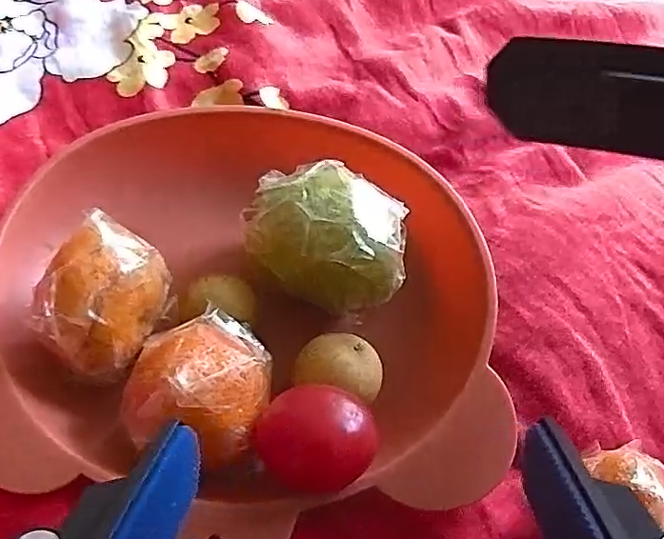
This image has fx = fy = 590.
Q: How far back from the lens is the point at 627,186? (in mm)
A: 234 millimeters.
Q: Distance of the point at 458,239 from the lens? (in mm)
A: 187 millimeters.
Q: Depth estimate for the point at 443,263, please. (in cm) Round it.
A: 19 centimeters.
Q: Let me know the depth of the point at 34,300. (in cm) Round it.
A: 14 centimeters.
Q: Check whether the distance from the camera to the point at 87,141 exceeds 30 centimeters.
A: No.
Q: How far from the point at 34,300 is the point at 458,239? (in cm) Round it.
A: 13 centimeters.
